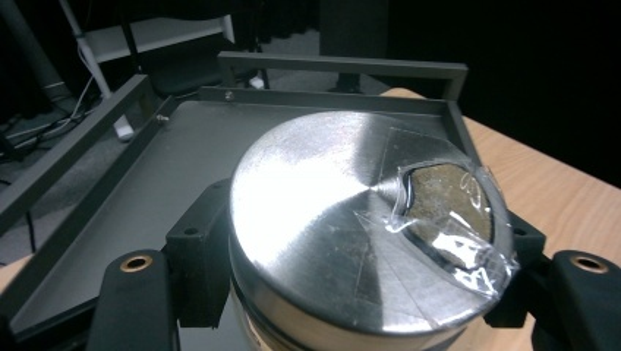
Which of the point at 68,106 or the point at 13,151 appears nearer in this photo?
the point at 13,151

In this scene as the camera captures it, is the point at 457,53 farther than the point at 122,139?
No

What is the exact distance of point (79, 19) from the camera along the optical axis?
1.778 metres

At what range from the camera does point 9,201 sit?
0.276 metres

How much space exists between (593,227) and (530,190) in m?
0.071

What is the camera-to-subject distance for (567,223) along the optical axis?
362mm

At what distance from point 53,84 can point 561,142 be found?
2567 mm

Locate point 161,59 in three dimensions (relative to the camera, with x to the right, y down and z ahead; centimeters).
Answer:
(-88.7, -69.7, 188.6)

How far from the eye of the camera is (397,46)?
45.17 inches

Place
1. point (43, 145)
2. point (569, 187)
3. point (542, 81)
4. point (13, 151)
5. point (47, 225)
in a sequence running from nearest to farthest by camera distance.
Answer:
point (569, 187), point (542, 81), point (47, 225), point (13, 151), point (43, 145)

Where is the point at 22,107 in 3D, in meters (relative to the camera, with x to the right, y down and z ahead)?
(-1.647, -0.392, 1.806)

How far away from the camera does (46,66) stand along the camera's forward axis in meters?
1.887

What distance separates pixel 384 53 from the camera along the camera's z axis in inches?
46.91

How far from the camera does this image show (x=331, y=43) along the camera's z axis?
1.199m

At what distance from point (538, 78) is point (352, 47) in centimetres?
62.1

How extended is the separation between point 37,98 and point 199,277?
242.9cm

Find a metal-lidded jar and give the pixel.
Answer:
(359, 225)

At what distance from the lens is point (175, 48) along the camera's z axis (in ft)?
6.528
